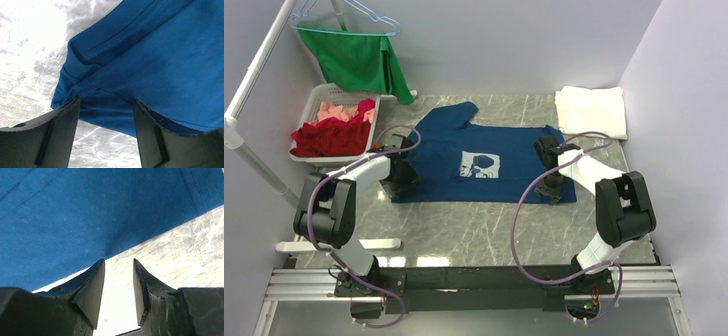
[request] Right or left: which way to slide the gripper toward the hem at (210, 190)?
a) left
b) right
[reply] b
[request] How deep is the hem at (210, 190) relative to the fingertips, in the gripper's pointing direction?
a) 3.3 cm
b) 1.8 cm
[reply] a
